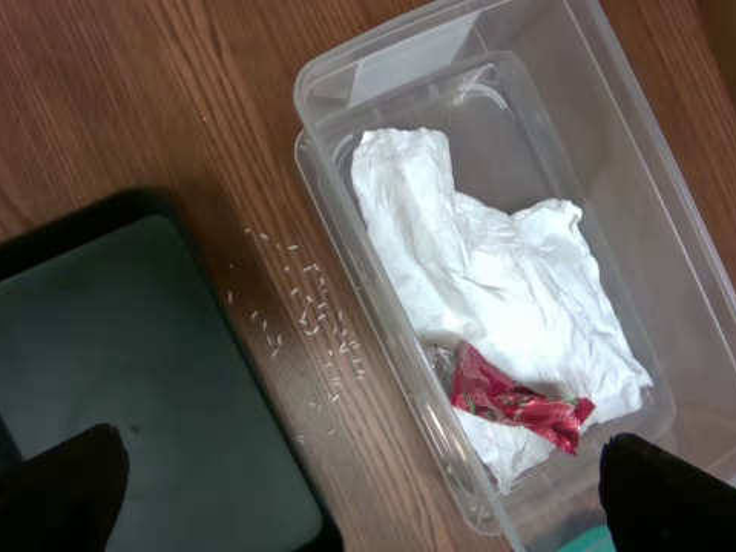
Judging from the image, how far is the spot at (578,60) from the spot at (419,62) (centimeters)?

Best guess: 10.2 cm.

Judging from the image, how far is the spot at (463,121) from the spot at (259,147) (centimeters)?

Best guess: 15.2 cm.

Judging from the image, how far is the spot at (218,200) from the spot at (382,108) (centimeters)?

Best guess: 13.3 cm.

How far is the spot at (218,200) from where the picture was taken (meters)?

Around 0.344 m.

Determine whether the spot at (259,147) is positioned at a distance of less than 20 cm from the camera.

no

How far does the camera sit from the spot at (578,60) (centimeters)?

The depth is 31.8 cm.

